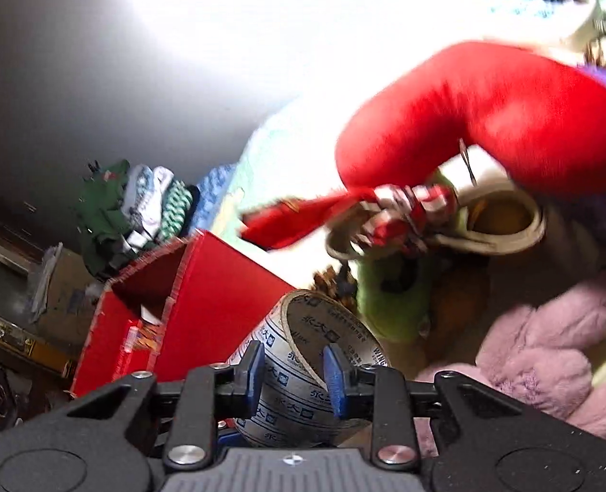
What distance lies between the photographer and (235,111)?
72.8 cm

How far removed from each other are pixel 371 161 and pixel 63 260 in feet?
4.58

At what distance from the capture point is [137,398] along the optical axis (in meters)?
0.07

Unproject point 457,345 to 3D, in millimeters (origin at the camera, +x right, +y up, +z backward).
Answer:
(108, -69, -227)

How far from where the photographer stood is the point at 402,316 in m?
0.23

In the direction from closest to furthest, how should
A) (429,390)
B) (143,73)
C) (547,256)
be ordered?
(429,390) < (547,256) < (143,73)

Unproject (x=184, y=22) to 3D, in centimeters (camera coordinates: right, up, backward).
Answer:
(-21.4, 41.8, -54.2)

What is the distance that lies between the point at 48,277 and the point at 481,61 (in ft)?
4.83

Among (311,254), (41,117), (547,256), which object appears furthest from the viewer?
(41,117)

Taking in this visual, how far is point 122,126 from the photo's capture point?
0.83m

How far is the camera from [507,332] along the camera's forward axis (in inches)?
6.71

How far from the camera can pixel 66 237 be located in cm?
166.0

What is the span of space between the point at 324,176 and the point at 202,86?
1.343 ft

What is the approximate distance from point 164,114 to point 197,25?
0.28 m

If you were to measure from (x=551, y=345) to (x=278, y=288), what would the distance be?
25.5cm

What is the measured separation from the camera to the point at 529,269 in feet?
0.70

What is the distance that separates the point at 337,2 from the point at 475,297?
0.49m

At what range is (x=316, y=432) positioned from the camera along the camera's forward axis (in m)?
0.13

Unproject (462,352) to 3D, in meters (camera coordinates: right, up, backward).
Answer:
(0.111, -0.072, -0.222)

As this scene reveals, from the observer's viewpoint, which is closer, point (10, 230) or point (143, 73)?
point (143, 73)

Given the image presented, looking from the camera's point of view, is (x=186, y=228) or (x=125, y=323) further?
(x=186, y=228)

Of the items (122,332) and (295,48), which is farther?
(295,48)

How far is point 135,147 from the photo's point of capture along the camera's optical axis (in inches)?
35.50
